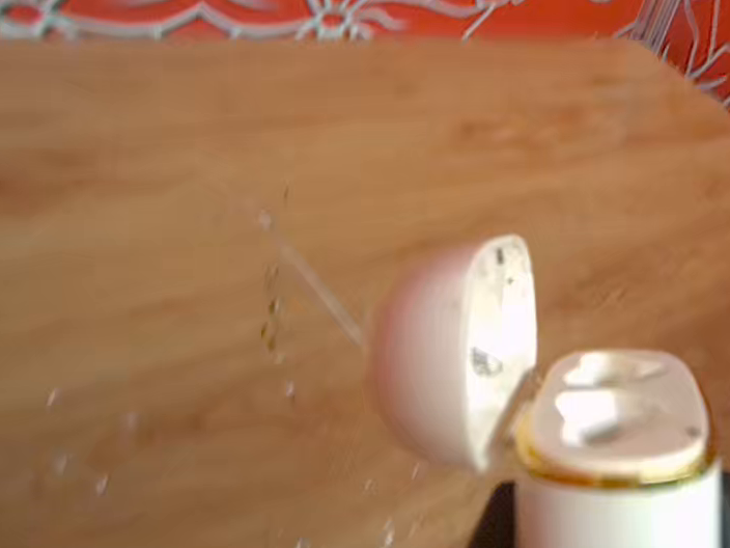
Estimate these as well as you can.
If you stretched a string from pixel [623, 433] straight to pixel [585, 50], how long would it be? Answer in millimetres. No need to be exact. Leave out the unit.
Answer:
787
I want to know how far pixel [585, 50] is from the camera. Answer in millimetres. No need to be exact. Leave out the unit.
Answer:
778
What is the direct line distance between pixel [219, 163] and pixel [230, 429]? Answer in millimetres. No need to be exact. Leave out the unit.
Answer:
190
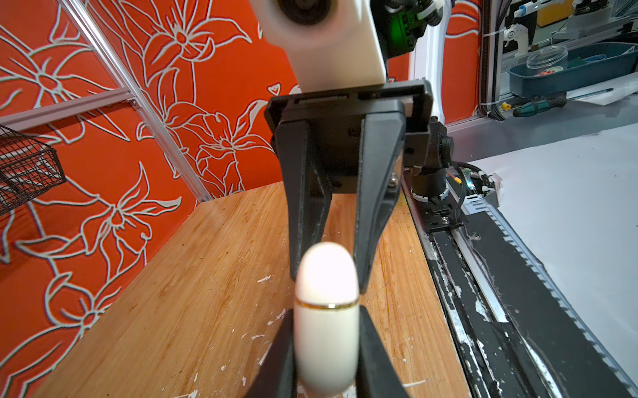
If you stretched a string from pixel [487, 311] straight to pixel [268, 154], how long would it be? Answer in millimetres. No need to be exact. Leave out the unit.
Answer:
713
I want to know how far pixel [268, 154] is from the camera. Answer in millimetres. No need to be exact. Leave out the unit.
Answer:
803
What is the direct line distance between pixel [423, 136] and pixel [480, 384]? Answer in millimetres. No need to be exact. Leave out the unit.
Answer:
249
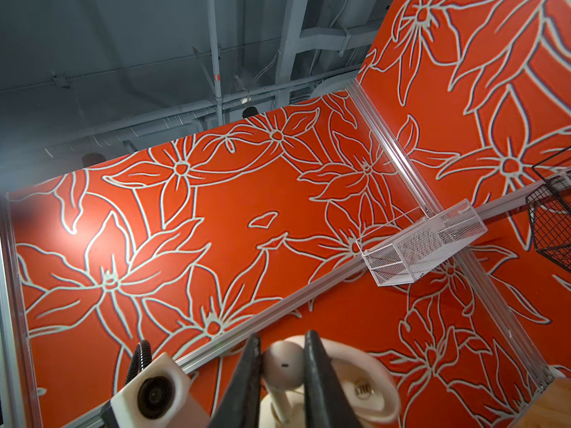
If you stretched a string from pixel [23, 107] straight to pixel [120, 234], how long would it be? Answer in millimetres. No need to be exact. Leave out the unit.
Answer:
2795
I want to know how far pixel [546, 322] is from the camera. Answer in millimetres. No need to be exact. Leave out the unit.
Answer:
594
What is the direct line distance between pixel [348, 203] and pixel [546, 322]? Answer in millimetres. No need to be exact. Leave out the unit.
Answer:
535
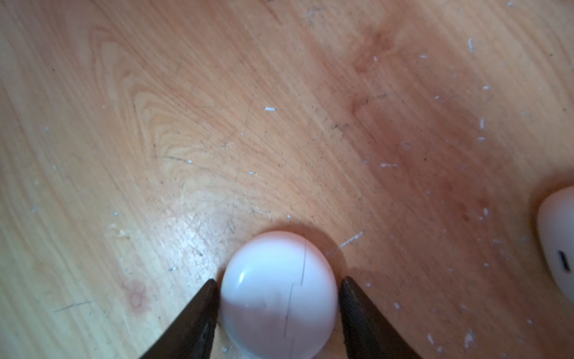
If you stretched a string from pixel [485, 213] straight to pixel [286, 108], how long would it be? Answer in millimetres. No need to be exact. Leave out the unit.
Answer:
113
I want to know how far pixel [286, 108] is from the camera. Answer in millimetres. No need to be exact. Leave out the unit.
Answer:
106
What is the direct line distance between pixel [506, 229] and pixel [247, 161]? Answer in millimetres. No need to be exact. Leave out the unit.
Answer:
134
